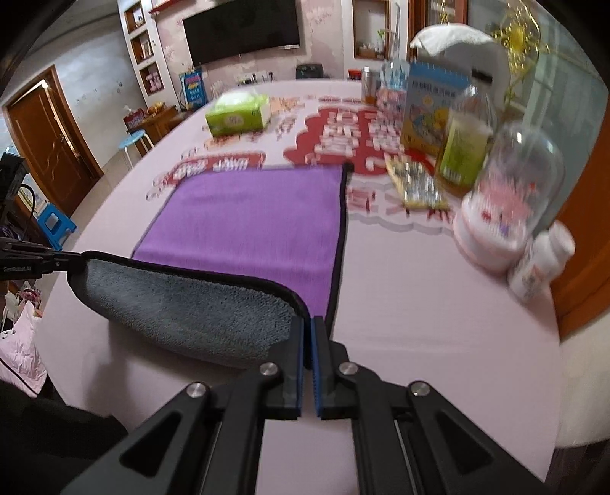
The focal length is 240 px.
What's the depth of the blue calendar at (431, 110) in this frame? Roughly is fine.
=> 30cm
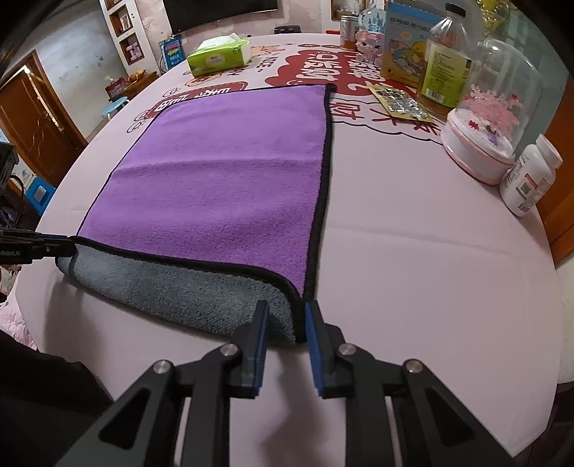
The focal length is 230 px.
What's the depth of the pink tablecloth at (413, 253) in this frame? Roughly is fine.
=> 15cm
